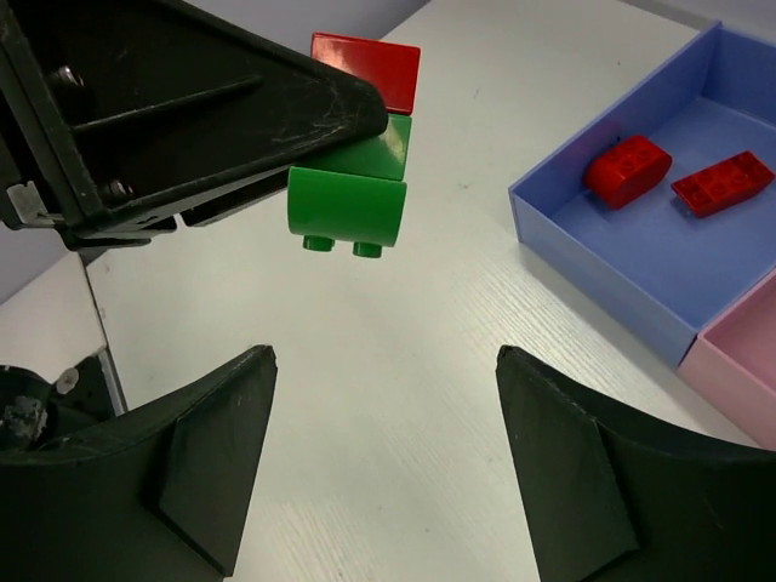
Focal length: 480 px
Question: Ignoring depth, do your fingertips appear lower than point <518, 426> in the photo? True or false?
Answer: False.

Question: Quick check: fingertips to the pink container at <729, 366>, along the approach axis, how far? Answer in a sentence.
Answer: The remaining forward travel before the fingers are even with the pink container is 6.5 cm.

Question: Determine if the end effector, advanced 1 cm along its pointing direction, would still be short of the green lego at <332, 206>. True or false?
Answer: True.

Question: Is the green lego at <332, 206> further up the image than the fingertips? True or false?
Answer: True.

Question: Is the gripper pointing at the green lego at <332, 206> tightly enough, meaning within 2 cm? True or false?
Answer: False.

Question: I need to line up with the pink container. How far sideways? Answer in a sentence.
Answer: In the left-right direction, the pink container is displaced from the claw by 19.9 cm to the right.

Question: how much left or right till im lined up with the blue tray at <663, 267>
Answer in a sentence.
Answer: The horizontal offset in the image from the tool tip to the blue tray is 22.0 cm to the right.

